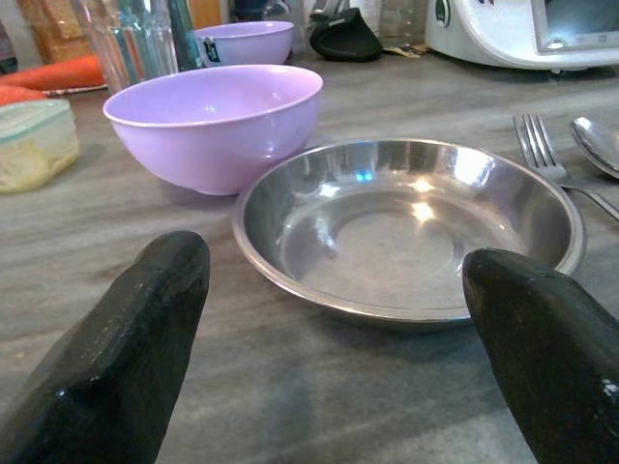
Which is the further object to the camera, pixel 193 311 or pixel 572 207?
pixel 572 207

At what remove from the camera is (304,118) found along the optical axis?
212 mm

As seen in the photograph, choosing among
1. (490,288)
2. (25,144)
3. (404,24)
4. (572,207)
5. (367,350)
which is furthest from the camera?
(404,24)

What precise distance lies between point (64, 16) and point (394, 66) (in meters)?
0.416

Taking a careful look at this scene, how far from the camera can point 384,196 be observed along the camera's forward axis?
228mm

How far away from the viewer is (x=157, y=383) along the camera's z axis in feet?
0.224

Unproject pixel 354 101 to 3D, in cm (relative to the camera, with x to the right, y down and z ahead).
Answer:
(4.2, -12.9, 39.3)

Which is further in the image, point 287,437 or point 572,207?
point 572,207

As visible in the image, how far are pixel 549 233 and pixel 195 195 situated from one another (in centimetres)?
19.5

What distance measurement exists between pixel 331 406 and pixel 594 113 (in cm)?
33.5

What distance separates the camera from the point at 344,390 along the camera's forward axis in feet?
0.436

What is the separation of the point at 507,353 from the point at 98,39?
0.371 metres

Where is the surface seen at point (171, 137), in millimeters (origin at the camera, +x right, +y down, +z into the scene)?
(-71, -48, 201)

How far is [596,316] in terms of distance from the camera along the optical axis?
6.5cm

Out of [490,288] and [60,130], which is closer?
[490,288]

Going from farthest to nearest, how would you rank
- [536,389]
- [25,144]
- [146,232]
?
[25,144], [146,232], [536,389]

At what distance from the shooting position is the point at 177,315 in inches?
2.99

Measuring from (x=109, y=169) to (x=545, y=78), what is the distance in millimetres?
427

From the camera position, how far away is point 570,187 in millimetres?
221

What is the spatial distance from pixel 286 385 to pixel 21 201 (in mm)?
235

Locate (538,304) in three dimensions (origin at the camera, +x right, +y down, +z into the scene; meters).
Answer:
(0.042, 0.014, 0.072)

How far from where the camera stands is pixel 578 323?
0.064 metres

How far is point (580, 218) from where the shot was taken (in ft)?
0.529
